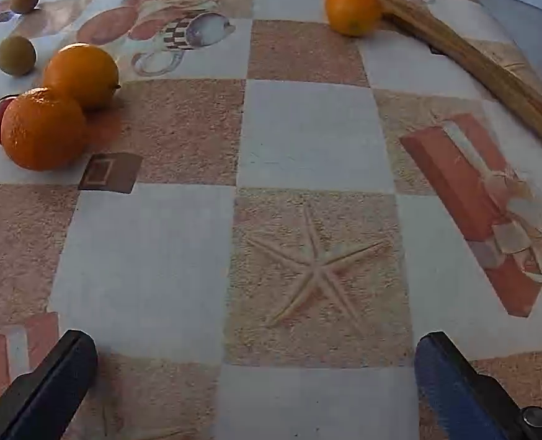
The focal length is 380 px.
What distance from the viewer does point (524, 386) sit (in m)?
0.104

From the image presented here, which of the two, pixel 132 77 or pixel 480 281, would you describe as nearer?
pixel 480 281

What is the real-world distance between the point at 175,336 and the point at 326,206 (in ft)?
0.233

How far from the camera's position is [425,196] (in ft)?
0.478

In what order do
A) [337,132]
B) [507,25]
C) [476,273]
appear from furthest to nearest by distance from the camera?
[507,25], [337,132], [476,273]

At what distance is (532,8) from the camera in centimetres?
155.4

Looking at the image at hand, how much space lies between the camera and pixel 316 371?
110 mm

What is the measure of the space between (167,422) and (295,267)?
0.065 m

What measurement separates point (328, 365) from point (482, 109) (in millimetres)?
155

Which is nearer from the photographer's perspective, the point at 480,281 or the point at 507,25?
the point at 480,281

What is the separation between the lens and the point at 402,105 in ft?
0.573

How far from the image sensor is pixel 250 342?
11.4 cm

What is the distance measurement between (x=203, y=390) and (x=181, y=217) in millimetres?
62

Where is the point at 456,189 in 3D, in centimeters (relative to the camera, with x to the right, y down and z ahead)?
(7.8, -1.3, 14.8)

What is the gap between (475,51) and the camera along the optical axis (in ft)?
0.619

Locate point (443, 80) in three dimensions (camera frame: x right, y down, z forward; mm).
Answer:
(96, -78, 188)

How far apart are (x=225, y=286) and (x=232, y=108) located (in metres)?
0.086

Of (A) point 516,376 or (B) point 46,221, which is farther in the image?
(B) point 46,221

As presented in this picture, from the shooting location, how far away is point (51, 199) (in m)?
0.139

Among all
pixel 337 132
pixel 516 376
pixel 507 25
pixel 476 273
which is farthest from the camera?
pixel 507 25

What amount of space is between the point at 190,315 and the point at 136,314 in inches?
0.72

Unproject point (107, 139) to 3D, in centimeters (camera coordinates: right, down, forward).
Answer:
(-7.2, -3.6, 15.7)

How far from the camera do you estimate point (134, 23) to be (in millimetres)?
214
